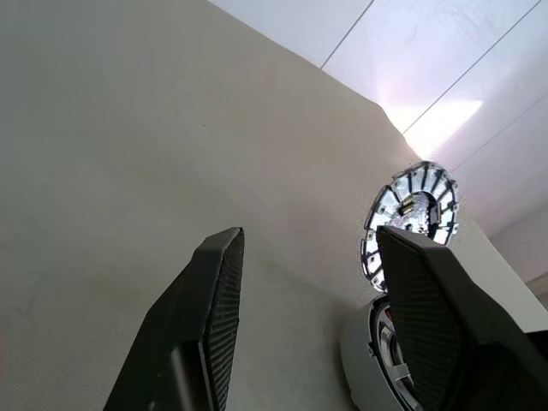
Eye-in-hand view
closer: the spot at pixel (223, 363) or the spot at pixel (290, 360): the spot at pixel (223, 363)
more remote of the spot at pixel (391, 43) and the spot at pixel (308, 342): the spot at pixel (391, 43)
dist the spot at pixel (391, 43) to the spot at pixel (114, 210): 81 cm
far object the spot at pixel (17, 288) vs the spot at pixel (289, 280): the spot at pixel (289, 280)
